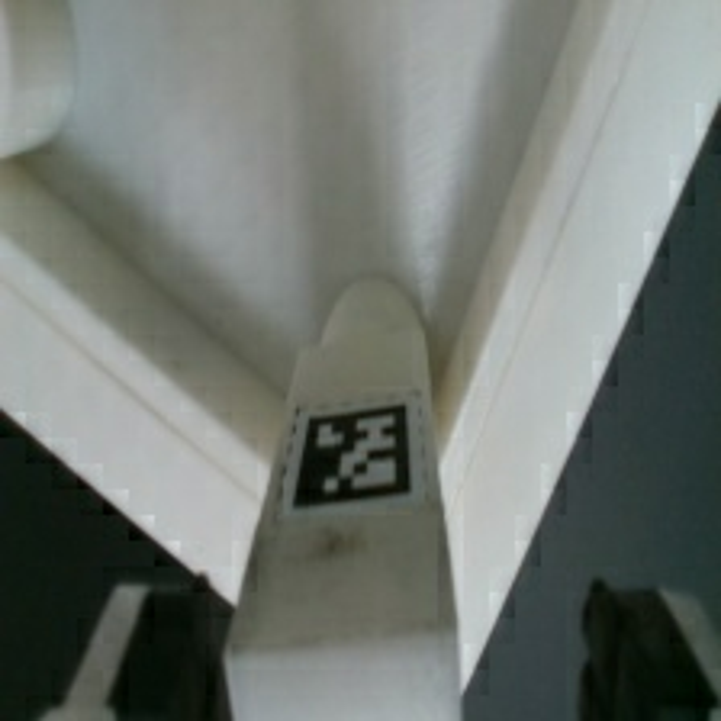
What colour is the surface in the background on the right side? It is a dark bluish grey.
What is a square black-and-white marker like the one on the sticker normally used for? It is normally used to help a camera identify an object and work out its position and orientation.
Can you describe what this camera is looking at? It is a close-up of a corner of a white, framed object with raised edges, with a pale post carrying a sticker in the middle. Part of a rounded white piece shows at the top left, the background is dark, and blurry gripper fingers appear at the bottom corners.
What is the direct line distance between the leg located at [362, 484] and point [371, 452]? roughly 0.7cm
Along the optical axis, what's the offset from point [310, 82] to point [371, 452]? roughly -4.8cm
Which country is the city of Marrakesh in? Morocco
